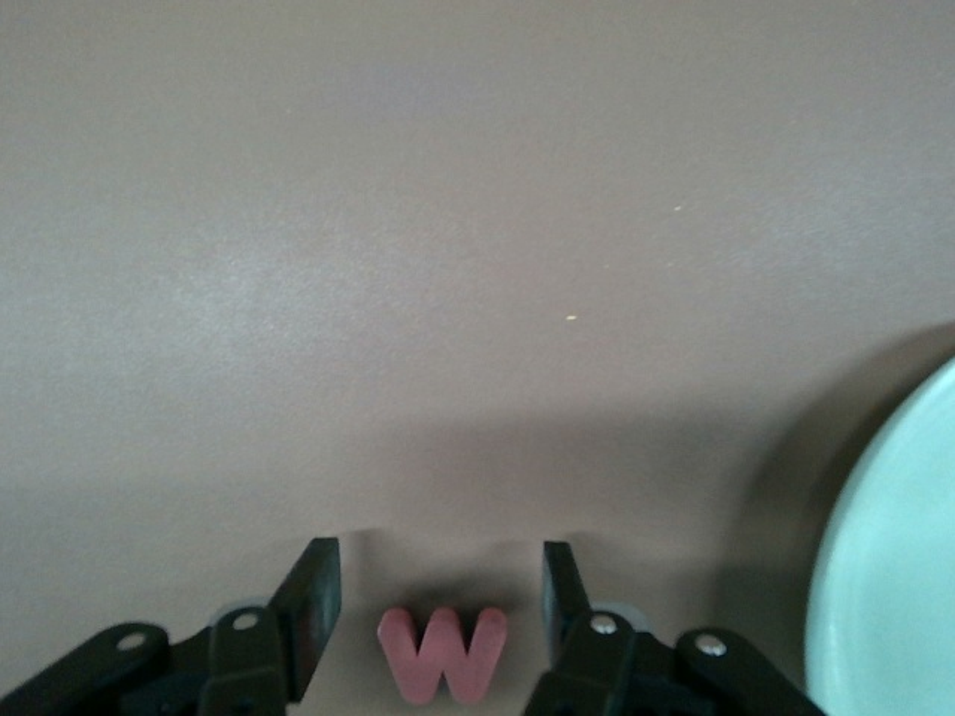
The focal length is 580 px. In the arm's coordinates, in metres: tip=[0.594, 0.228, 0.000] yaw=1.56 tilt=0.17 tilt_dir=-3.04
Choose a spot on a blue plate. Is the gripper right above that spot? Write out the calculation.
Blue plate: pixel (881, 627)
Spot straight below the gripper: (444, 565)
Offset right in the image ≈ 0.122 m
Offset up in the image ≈ -0.017 m
Image right, in the arm's axes = (cos(yaw), sin(yaw)) = (cos(1.56), sin(1.56)) = (0.011, 1.000)
Image up, in the arm's axes = (-sin(yaw), cos(yaw)) = (-1.000, 0.011)
Move = offset right × image right + offset up × image up = 0.122 × (0.011, 1.000) + (-0.017) × (-1.000, 0.011) = (0.018, 0.122) m
New position = tip + move = (0.594, 0.228) + (0.018, 0.122) = (0.612, 0.350) m
Length of the move = √(0.018² + 0.122²) = 0.123 m
Lined up (within 0.02 m)? 0.123 ≥ 0.02, so no
